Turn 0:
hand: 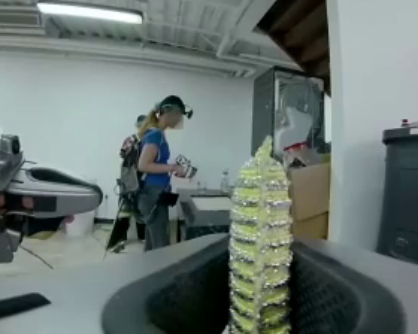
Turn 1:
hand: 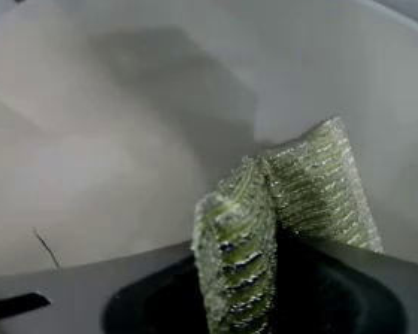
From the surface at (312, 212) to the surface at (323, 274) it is 0.04 meters.
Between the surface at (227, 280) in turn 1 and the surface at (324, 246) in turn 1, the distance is 0.04 meters.
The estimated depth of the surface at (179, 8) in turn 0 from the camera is 2.50 meters.
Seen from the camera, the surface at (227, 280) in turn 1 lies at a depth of 0.08 meters.
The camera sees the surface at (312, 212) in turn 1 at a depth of 0.11 meters.
